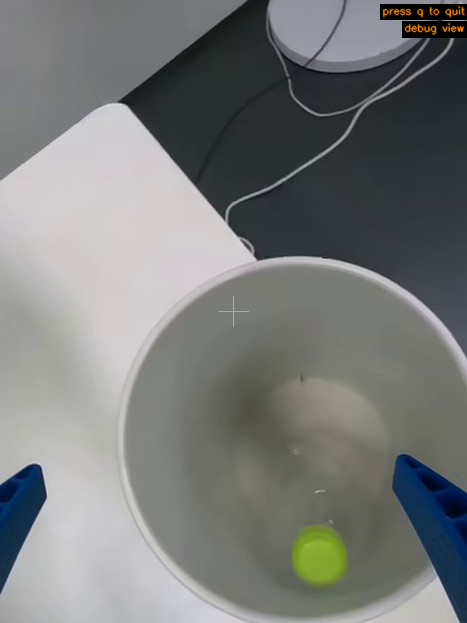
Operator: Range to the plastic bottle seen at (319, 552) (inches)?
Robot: 10.6in
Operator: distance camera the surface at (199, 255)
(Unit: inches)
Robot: 22.9in
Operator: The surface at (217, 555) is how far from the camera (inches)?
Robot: 11.8in
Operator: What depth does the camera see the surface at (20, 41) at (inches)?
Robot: 53.0in
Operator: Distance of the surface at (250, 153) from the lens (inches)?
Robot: 59.2in
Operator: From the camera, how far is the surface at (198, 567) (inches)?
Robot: 10.3in
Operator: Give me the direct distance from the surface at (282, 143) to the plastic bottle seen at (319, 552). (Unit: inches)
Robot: 54.9in
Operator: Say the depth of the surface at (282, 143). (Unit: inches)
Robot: 58.7in
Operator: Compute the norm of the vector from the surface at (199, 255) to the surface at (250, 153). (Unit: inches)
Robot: 40.2in
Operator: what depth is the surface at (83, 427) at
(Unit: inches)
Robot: 21.0in
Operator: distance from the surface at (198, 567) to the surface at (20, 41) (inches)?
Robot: 60.4in
